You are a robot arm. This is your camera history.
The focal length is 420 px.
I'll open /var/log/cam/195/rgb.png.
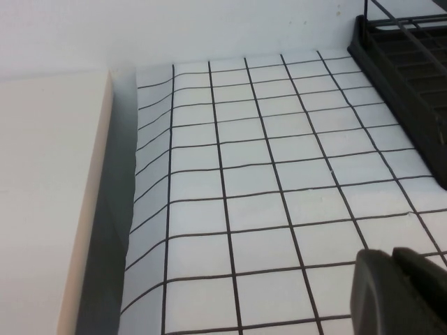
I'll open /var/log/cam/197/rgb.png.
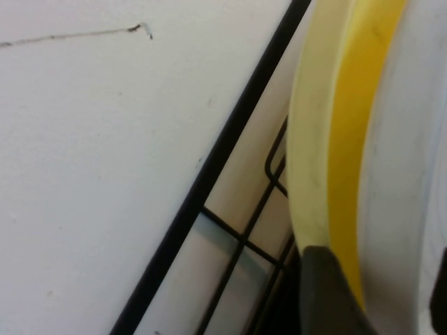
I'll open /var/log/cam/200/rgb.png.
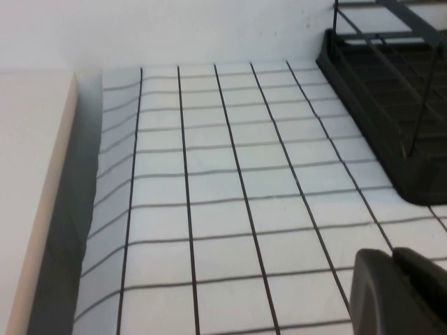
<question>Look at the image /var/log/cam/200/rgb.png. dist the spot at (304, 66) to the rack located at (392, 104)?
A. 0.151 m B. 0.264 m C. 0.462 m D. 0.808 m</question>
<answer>A. 0.151 m</answer>
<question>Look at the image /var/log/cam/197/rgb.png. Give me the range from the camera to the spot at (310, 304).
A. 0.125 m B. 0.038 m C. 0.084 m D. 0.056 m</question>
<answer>C. 0.084 m</answer>
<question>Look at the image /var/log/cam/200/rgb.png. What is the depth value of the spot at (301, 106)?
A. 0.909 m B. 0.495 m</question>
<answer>B. 0.495 m</answer>
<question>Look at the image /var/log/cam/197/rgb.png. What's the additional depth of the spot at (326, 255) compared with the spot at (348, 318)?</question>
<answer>0.027 m</answer>
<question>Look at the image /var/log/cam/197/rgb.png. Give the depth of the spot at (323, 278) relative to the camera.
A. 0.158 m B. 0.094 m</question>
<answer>B. 0.094 m</answer>
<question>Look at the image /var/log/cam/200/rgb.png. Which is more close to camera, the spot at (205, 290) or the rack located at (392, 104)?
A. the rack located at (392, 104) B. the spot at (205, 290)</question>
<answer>B. the spot at (205, 290)</answer>
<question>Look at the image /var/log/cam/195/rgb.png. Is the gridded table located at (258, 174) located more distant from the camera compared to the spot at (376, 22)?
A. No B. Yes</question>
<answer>A. No</answer>
